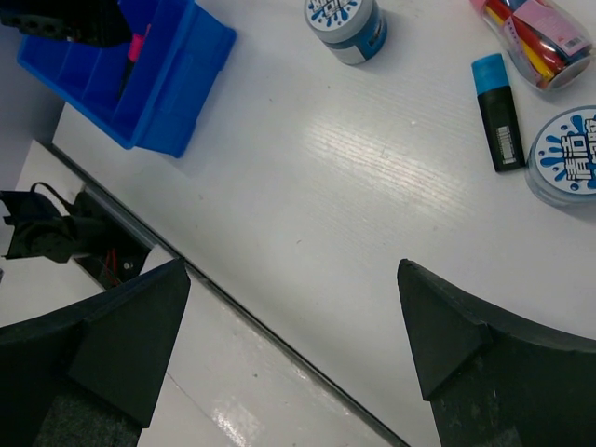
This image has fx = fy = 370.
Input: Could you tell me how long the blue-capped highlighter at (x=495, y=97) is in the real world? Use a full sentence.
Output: The length of the blue-capped highlighter at (x=495, y=97) is about 10.5 cm.
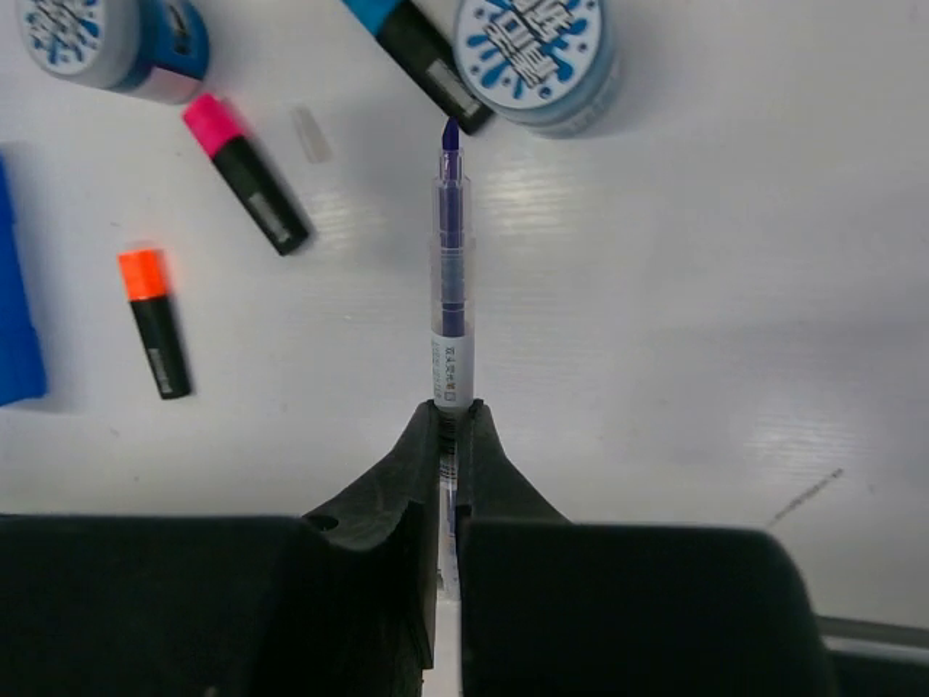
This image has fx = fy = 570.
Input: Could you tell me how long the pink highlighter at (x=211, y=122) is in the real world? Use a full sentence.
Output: The length of the pink highlighter at (x=211, y=122) is about 10.6 cm.
